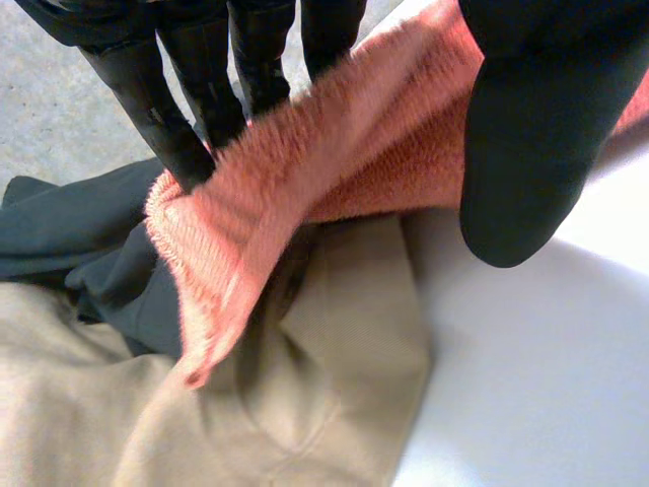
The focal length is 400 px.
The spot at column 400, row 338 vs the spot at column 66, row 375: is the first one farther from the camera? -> no
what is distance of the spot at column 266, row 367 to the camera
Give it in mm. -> roughly 147 mm
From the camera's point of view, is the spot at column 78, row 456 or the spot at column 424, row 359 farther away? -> the spot at column 78, row 456
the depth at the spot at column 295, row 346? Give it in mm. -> roughly 146 mm
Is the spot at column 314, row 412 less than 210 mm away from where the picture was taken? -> yes
